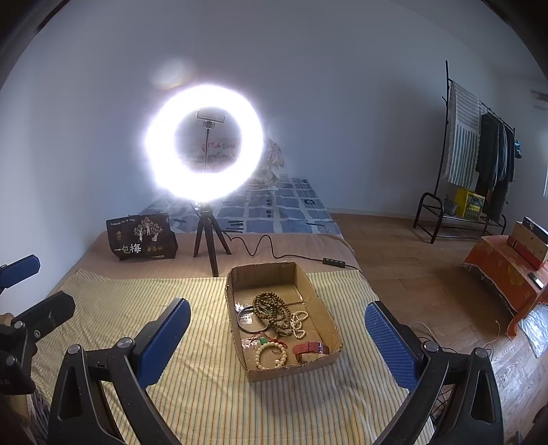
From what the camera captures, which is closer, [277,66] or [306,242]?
[306,242]

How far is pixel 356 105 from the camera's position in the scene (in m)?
1.435

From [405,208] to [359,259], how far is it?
1.129 meters

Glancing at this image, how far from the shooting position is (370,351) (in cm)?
34.9

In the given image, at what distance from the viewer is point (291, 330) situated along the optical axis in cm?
39.3

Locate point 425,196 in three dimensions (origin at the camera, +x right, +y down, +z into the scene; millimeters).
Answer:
(1349, -376, 1522)

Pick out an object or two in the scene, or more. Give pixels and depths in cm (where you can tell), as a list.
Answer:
- wooden floor [411,273]: 111.2 cm
- shallow cardboard tray [321,308]: 39.7 cm
- yellow striped cloth [191,394]: 26.1 cm
- brown bead string [270,308]
- white bead bracelet [270,354]
- thin dark ring [248,320]

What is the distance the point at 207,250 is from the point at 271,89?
143.2cm

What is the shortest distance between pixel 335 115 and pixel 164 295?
68.53 inches

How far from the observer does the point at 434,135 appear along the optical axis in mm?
1477

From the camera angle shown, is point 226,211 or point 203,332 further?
point 226,211

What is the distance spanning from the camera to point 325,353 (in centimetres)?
30.0

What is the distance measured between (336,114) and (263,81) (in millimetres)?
655

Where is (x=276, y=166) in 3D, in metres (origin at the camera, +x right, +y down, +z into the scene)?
(0.010, -0.441, 1.244)

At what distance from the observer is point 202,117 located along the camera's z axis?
1.301 feet

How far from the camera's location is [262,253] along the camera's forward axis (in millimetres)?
657

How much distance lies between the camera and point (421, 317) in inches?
31.31

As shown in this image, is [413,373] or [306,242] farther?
[306,242]
